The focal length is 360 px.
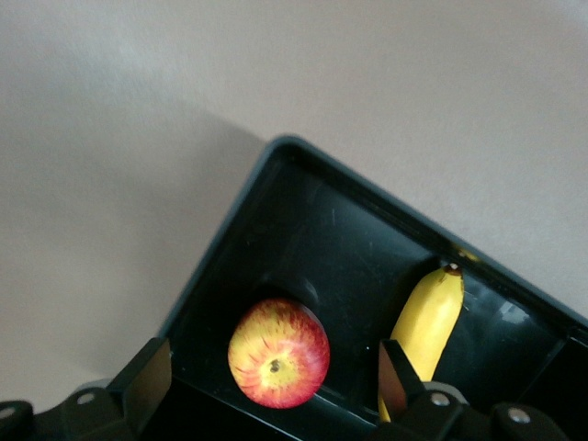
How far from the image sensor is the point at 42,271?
29.6 cm

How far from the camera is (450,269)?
275 millimetres

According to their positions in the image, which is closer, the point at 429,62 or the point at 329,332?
the point at 429,62

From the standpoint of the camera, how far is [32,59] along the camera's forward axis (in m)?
0.264

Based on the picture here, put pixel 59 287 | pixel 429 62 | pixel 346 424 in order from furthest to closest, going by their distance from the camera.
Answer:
pixel 346 424, pixel 59 287, pixel 429 62

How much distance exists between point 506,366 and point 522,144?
19.4cm

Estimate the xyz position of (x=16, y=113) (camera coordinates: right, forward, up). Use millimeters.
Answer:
(-216, 271, 85)

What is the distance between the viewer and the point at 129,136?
27.6cm

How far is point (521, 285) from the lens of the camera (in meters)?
0.203

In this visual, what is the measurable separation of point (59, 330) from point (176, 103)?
8.65 inches

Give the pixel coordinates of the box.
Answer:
(277, 152)

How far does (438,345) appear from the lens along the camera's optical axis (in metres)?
0.271

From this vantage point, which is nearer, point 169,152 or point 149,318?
point 169,152

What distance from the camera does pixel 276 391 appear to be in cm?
24.5

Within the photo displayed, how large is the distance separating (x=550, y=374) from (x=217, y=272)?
0.305 meters

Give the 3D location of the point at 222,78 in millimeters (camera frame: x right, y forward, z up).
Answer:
(-56, 269, 111)

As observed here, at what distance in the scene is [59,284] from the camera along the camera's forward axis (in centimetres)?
29.8

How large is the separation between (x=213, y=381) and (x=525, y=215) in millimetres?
305

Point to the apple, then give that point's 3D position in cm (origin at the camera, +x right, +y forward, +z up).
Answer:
[277,351], at (-1.3, 23.9, -8.5)
